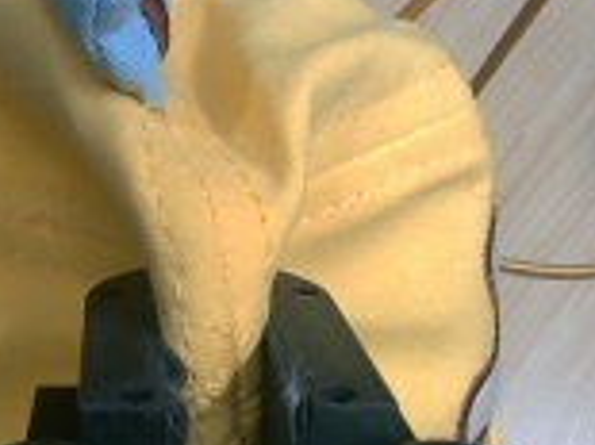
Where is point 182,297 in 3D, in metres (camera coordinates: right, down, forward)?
(-0.012, 0.008, 0.088)

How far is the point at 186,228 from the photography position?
8.8 cm

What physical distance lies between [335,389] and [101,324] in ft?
0.09

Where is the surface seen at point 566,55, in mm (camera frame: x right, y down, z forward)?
(162, -102, 578)

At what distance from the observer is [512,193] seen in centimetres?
51.2

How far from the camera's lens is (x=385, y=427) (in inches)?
3.25

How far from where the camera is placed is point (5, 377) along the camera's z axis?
0.12m

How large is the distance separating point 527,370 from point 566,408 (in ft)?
0.09

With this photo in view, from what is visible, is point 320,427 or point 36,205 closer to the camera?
point 320,427

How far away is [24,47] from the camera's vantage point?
104mm

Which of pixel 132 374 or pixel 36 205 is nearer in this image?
pixel 132 374

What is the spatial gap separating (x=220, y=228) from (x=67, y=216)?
0.132ft

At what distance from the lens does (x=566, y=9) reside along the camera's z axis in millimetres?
599

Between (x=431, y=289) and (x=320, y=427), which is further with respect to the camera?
(x=431, y=289)

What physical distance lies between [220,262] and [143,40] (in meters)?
0.03

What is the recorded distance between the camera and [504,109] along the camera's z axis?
0.54 m

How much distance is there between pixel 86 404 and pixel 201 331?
0.053 feet

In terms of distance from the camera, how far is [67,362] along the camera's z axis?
0.402 feet

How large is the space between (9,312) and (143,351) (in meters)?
0.05

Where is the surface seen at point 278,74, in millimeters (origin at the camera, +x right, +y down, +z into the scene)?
(-3, -21, 125)

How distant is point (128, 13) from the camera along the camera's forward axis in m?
0.09
